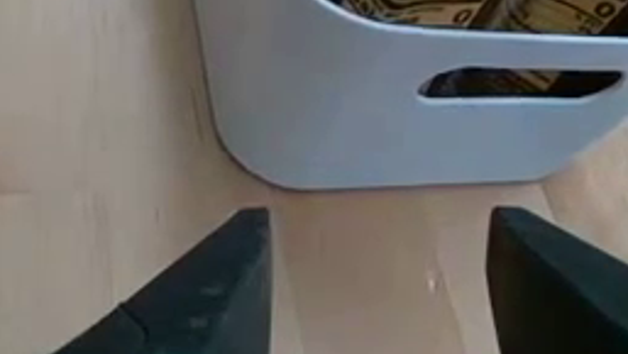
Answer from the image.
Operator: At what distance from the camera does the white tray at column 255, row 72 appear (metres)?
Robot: 0.196 m.
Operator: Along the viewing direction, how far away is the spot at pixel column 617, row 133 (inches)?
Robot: 11.3 in.
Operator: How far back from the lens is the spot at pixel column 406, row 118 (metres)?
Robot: 0.199 m.
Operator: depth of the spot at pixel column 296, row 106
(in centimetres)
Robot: 19.4 cm.
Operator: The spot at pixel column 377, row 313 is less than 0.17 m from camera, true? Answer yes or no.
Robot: No.
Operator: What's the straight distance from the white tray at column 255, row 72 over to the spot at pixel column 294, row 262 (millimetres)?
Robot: 56 mm.
